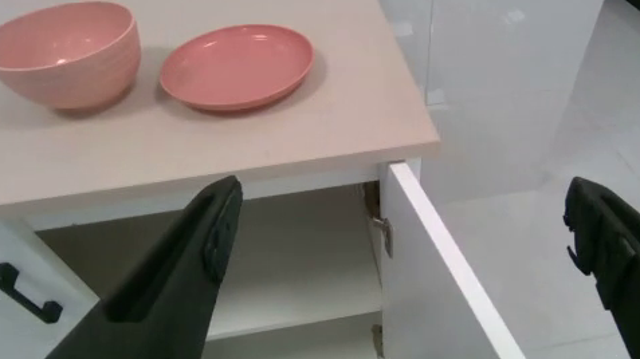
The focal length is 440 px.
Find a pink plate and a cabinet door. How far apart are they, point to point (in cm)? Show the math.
Pink plate: at (236, 66), depth ≈ 51.4 cm
Cabinet door: at (467, 310), depth ≈ 34.4 cm
Difference in the image plane ≈ 34.1 cm
Depth difference = 51.4 − 34.4 = 17.0 cm
Straight-line distance = √(difference in the image plane² + depth difference²) = √(34.1² + 17.0²) = 38.1 cm
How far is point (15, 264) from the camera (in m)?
0.46
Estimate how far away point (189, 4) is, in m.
0.64
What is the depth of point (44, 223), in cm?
42.5
